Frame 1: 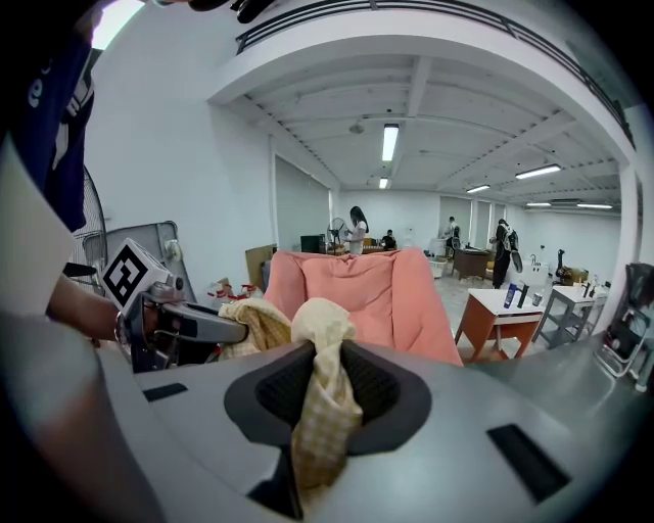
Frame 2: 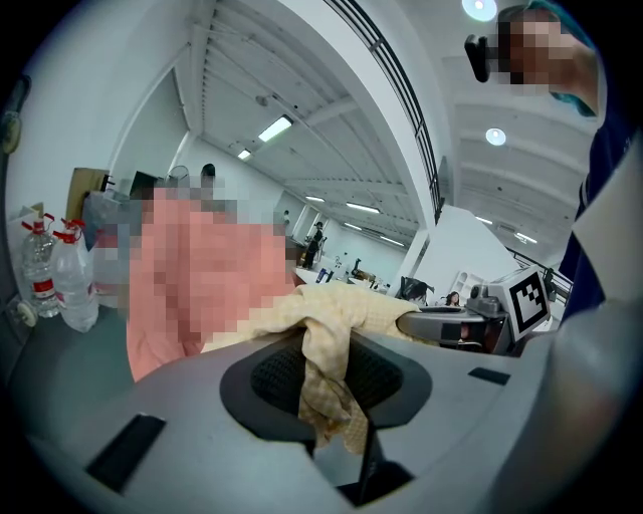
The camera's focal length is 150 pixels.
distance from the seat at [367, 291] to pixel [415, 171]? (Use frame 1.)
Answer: 4.88m
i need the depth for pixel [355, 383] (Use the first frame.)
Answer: 0.08m
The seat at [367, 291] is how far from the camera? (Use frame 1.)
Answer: 0.59m
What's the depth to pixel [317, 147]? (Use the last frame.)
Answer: 2.78m
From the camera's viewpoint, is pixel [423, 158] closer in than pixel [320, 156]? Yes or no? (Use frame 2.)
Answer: yes
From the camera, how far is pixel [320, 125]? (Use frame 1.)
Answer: 2.02m
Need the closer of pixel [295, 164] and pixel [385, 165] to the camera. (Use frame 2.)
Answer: pixel [385, 165]
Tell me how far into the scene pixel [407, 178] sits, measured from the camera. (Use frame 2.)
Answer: 2.05m
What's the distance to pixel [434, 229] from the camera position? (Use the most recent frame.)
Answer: 4.02m
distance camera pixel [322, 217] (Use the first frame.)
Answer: 4.65m
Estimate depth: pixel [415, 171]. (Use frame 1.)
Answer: 3.84m
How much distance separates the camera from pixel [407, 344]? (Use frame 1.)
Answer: 0.47m
